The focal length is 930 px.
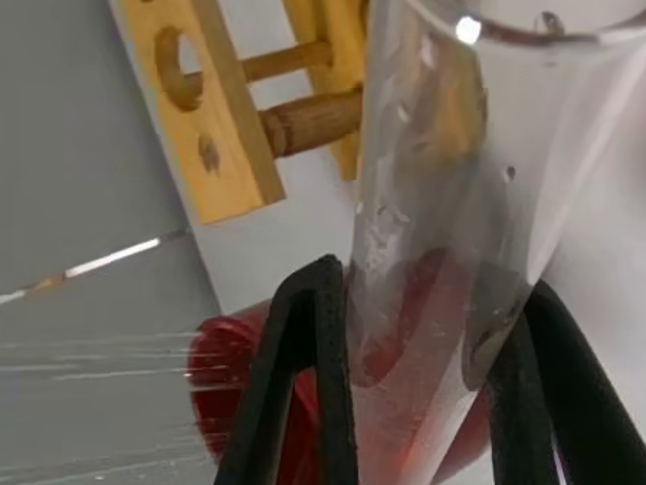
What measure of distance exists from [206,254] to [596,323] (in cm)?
23.8

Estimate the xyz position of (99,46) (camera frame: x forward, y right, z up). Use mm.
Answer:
(464, -108, 95)

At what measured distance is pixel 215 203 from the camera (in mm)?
258

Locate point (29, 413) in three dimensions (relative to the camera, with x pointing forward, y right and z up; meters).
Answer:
(0.428, -0.136, -0.080)

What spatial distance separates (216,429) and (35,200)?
18.2 centimetres

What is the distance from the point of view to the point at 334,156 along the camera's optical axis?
361 mm

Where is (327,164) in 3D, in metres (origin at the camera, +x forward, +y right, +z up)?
(0.366, 0.002, 0.030)

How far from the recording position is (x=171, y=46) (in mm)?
259

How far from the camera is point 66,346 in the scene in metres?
0.440

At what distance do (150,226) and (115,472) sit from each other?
123 millimetres

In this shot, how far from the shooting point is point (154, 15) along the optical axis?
0.252 m

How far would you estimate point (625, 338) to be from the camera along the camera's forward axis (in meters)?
0.277

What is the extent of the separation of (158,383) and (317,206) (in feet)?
0.470

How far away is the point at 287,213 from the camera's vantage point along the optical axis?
1.312 feet

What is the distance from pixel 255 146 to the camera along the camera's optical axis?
0.795 feet

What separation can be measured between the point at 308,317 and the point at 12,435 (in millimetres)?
342

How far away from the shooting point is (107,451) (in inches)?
17.53

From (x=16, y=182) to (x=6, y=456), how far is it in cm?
12.7
